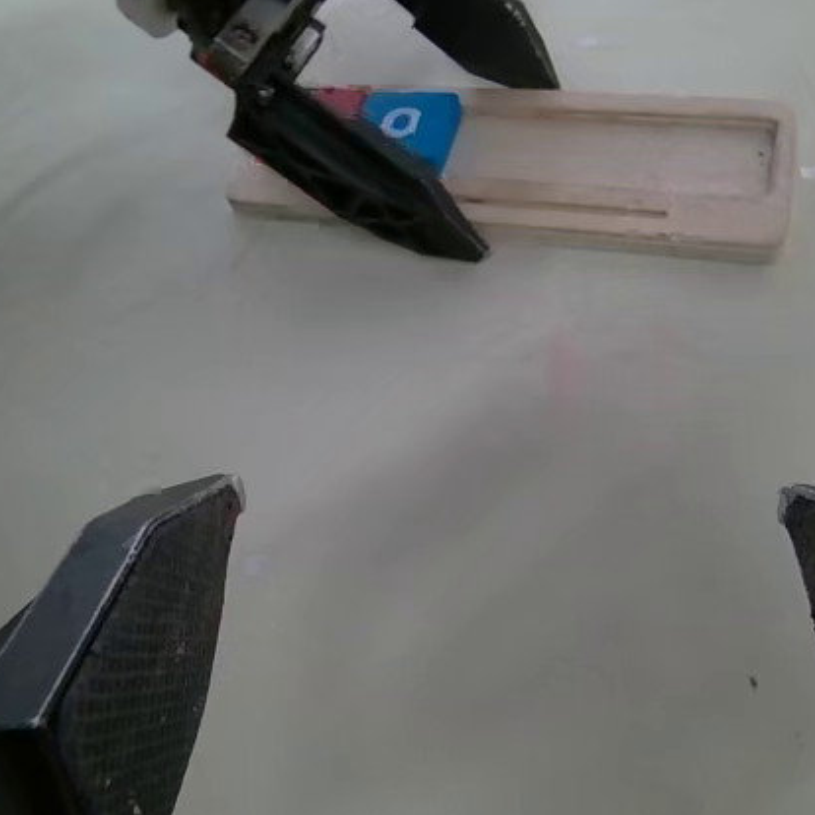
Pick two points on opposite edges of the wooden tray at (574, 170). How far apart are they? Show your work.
True size ≈ 9.8 cm
Endpoints: (450, 163), (792, 183)
Apparent size = sqrt((792 - 450)^2 + (183 - 163)^2) = 343 px
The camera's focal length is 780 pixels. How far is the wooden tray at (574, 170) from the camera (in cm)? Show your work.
Depth = focal length * true size / apparent size = 780 * 9.8 / 343 = 22.3 cm
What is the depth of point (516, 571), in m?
0.17
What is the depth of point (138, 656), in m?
0.07
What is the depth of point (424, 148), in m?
0.24
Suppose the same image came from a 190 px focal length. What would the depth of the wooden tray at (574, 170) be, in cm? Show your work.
Depth = focal length * true size / apparent size = 190 * 9.8 / 343 = 5.4 cm
